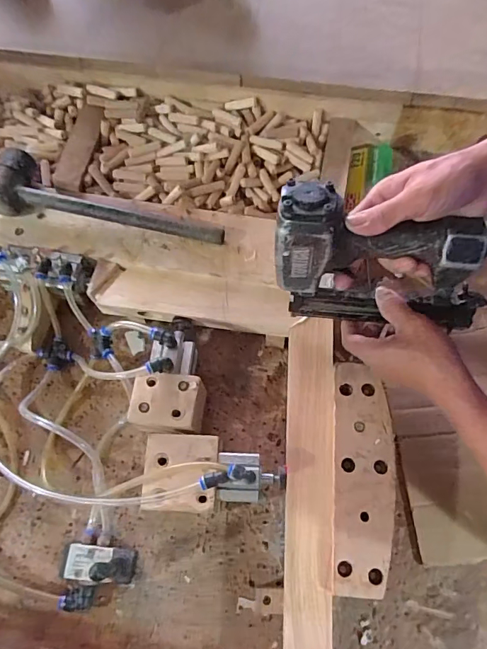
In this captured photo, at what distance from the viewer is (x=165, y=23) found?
0.664 meters

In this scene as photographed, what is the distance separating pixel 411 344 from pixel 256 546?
0.952 feet

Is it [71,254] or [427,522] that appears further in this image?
[71,254]

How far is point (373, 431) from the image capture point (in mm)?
481

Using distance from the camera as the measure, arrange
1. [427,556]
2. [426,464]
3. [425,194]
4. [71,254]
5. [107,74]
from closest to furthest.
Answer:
[425,194] < [427,556] < [426,464] < [71,254] < [107,74]

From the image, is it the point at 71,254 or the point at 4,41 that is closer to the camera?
the point at 71,254

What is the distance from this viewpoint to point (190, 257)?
1.928ft

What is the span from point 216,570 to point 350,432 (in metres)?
0.222

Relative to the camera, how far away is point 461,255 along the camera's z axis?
0.410 metres

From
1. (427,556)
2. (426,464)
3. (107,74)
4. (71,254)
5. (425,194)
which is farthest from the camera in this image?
(107,74)

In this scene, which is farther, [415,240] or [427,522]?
[427,522]

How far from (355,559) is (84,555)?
29.8cm

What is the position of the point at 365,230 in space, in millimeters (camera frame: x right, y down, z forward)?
(114, -84, 414)

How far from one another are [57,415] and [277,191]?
17.09 inches

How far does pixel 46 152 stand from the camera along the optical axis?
26.29 inches

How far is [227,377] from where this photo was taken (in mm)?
581

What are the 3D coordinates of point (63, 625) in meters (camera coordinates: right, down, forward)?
(-0.200, 0.338, 0.456)

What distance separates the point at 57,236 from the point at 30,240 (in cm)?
3.9

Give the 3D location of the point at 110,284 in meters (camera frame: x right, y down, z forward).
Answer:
(-0.179, -0.048, 0.590)

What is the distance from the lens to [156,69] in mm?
657

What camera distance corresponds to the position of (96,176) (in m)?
0.649

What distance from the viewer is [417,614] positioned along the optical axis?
0.456m

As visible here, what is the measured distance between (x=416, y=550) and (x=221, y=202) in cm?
51.2
